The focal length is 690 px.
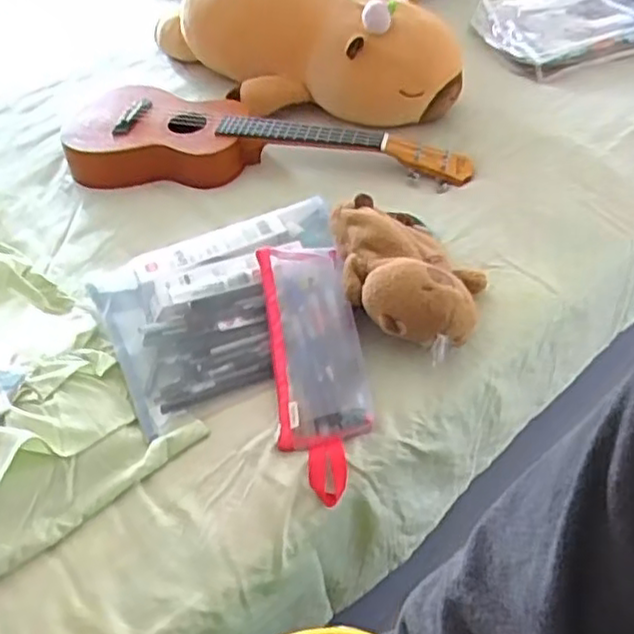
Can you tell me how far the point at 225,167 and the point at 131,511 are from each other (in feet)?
1.879

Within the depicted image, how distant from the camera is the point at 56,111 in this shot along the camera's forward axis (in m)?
1.210

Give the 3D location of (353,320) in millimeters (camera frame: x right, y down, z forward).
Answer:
(41, 3, 769)

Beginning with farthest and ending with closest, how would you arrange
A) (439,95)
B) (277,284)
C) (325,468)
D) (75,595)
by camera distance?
(439,95)
(277,284)
(325,468)
(75,595)

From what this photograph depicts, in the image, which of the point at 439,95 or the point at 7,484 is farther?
the point at 439,95

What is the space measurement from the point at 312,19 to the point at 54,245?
0.519 m

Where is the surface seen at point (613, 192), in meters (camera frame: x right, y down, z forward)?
(0.408, -0.171, 0.940)

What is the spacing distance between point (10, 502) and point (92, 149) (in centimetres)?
57.8

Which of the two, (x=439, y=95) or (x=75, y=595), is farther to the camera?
(x=439, y=95)

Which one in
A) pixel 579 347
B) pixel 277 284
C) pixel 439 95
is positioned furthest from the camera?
pixel 439 95

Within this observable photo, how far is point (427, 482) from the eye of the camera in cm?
79.4

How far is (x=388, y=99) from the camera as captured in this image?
3.513 feet

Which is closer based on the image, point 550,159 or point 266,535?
point 266,535

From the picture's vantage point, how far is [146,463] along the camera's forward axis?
0.661 m

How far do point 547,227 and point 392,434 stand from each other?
0.367 metres

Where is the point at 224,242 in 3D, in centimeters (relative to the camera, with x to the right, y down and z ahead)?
(-11.3, -9.2, 84.4)

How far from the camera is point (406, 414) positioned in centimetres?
72.3

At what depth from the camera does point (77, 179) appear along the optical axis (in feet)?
3.481

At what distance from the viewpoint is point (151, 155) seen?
1.019m

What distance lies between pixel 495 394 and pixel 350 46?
21.19 inches

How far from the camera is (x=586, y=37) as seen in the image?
46.59 inches

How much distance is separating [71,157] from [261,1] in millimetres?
389

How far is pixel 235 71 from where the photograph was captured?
123.5cm
